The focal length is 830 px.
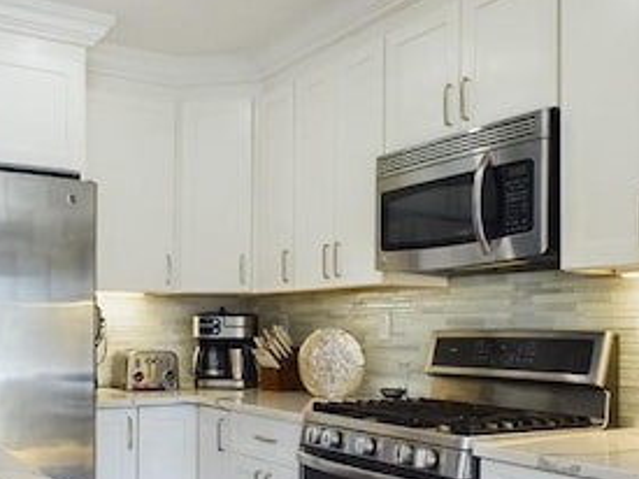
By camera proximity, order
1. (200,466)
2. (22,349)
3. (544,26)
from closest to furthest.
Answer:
(544,26) → (22,349) → (200,466)

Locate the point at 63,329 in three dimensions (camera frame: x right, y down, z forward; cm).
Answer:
(-96, 34, 304)

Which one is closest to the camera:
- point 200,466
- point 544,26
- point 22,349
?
point 544,26

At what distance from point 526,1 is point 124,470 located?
230cm

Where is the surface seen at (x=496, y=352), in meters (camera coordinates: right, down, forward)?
(0.60, 0.39, 2.83)

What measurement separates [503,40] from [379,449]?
1.29m

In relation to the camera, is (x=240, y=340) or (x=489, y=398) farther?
(x=240, y=340)

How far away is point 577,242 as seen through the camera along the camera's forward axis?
2342 millimetres

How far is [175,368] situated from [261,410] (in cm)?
97

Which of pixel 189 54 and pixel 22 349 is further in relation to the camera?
pixel 189 54

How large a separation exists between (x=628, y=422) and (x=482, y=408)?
1.60 feet

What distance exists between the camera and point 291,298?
4.06 metres

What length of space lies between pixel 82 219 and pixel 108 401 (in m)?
0.77

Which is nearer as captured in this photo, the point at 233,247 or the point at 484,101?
the point at 484,101

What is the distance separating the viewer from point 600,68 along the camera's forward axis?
232cm

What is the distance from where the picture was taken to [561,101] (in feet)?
7.96

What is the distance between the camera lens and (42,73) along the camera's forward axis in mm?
3318

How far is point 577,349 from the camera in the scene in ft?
8.40

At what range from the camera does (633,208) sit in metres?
2.20

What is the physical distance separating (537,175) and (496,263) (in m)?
0.32

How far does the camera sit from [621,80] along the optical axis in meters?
2.26

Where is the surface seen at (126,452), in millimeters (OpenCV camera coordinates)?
(-804, 885, 3329)

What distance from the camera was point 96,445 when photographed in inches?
125
